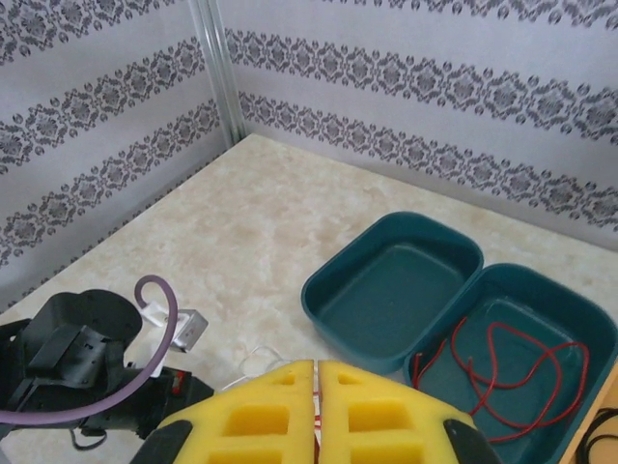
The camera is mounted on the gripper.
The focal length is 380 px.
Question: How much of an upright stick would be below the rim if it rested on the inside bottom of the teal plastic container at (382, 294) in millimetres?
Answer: 64 mm

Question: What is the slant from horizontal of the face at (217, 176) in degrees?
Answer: 0°

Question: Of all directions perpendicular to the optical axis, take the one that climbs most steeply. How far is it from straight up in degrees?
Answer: 45°

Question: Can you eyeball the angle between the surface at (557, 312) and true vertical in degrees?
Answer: 8°

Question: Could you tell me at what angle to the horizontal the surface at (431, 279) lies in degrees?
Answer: 1°

